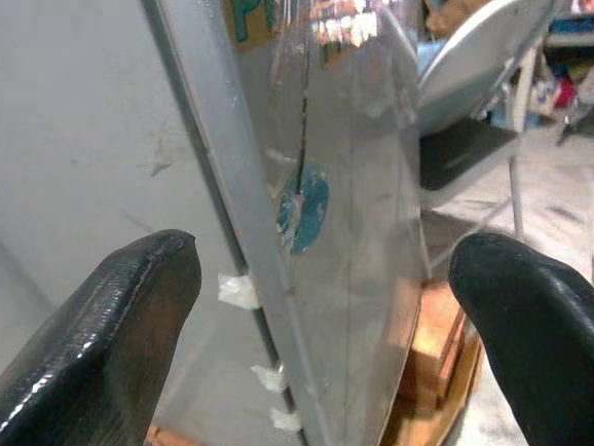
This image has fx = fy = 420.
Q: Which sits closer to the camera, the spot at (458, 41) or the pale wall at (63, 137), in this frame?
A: the pale wall at (63, 137)
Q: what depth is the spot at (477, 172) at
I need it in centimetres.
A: 93.0 cm
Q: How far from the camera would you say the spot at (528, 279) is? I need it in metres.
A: 0.074 m
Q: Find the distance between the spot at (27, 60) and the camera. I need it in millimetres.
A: 299 mm
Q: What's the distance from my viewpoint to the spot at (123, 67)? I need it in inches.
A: 10.1 in
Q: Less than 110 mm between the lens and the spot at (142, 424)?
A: yes
